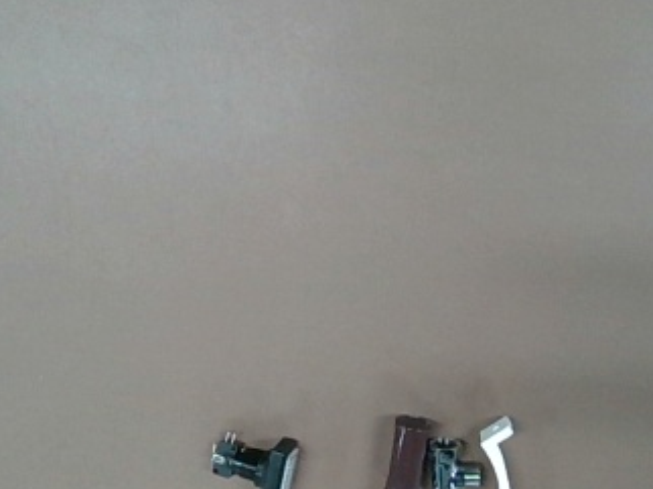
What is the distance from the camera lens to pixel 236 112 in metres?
0.59

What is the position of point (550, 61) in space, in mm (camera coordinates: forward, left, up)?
(567, -159, 129)

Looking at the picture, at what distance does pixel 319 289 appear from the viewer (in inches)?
23.66

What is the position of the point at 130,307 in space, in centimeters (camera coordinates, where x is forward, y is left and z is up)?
(61.6, 15.2, -5.0)

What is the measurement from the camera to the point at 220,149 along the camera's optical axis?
23.43 inches

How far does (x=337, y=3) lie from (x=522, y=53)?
136 mm

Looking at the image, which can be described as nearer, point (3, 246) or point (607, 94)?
point (607, 94)

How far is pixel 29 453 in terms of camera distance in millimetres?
638

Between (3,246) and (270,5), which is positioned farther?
(3,246)

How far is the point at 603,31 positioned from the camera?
0.56 metres

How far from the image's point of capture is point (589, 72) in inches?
22.28

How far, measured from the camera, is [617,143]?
0.57m

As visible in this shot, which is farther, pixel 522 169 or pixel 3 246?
pixel 3 246

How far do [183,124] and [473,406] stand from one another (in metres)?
0.31

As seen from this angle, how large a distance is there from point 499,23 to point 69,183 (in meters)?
0.34

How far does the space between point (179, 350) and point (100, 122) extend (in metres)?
0.18

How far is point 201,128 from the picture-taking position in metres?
0.59

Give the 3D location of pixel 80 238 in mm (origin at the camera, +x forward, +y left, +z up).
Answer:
(612, 189, 4)

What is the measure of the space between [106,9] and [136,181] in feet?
0.41

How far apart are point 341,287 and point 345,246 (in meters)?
0.03

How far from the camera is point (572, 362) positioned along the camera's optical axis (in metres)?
0.59
